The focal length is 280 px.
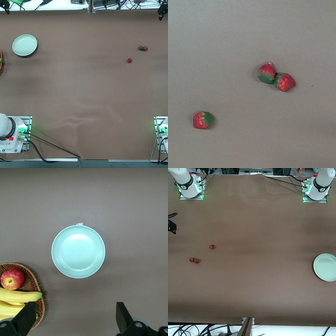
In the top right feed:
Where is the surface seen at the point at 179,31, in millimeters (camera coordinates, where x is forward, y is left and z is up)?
(511, 125, 92)

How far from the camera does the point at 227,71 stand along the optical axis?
512 millimetres

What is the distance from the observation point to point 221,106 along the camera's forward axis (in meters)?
0.521

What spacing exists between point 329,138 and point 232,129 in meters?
0.184

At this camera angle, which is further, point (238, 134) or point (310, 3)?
point (238, 134)

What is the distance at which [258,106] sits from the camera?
514mm

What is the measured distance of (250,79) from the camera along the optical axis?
0.509m

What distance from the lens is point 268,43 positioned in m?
0.497

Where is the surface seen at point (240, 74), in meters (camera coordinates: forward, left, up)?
(0.510, 0.020, 0.017)

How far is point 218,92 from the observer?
51.9 centimetres

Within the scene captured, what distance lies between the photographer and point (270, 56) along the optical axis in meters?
0.500

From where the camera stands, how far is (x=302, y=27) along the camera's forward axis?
0.487 meters

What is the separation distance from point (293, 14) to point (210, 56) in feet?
0.543

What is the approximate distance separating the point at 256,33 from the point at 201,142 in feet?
0.743

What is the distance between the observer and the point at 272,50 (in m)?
0.498

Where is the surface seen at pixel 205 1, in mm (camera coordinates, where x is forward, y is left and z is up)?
(499, 78, 141)

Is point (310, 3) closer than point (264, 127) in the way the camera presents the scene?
Yes

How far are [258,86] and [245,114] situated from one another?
5.8 cm

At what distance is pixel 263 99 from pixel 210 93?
3.90 inches

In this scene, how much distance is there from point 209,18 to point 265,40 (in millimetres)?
104
